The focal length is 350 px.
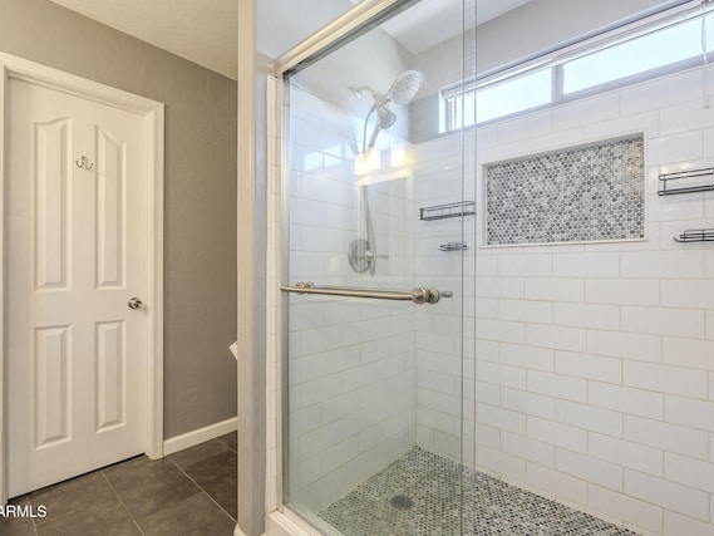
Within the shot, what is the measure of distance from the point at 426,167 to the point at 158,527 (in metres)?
1.82

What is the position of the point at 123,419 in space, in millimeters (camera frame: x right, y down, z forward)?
(-1306, 850, 1979)

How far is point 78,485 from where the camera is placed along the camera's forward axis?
1.76 m

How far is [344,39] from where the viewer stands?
52.8 inches

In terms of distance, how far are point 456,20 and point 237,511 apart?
2.13 metres

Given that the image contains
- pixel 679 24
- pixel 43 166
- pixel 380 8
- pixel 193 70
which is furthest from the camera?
pixel 193 70

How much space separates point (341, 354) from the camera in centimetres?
149

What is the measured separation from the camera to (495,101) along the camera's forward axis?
1.92 meters

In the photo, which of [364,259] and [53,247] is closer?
[364,259]

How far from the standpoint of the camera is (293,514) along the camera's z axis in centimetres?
138

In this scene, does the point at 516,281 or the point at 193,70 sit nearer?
the point at 516,281

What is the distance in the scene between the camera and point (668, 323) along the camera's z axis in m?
1.43

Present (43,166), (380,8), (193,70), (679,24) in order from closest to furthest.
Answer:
(380,8) < (679,24) < (43,166) < (193,70)

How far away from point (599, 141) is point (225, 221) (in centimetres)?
212

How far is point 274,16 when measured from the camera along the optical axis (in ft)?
4.58

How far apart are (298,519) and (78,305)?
1509 millimetres

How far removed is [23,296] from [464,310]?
78.7 inches

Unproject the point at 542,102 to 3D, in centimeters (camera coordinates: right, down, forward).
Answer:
(92, -82, 175)

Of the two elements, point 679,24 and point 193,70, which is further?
point 193,70

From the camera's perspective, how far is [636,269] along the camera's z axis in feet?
4.91

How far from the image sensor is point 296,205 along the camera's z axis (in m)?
1.46

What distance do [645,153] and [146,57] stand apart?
2.55m

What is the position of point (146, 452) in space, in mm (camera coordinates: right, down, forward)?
(-1217, 1066, 2042)
